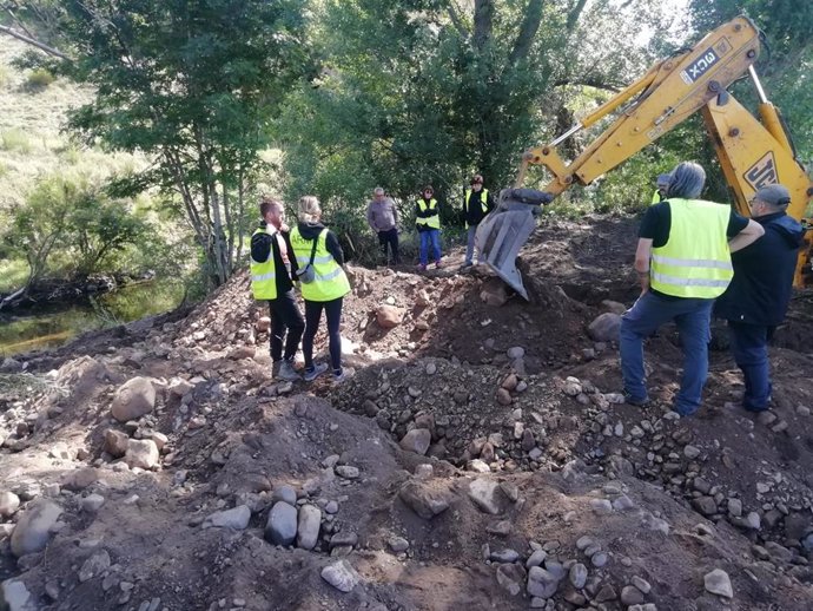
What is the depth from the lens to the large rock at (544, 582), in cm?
294.1
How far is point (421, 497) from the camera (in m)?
3.424
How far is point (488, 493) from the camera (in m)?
3.508
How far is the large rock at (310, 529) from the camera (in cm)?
335.5
